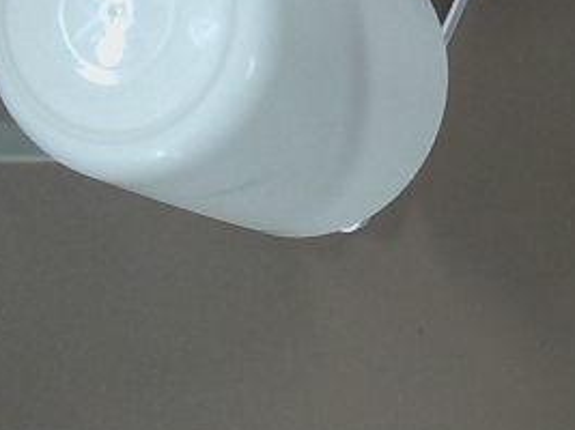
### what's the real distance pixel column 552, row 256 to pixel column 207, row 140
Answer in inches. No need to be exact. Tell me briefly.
Taking depth into account, pixel column 552, row 256 and pixel column 207, row 140 are 7 inches apart.

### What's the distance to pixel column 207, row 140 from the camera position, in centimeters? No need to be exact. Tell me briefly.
Pixel column 207, row 140 has a depth from the camera of 17 centimeters.

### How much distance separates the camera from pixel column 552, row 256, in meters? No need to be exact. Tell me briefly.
From where the picture was taken, pixel column 552, row 256 is about 0.32 meters away.

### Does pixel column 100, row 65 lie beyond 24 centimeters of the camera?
no

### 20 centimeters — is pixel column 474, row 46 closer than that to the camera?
no

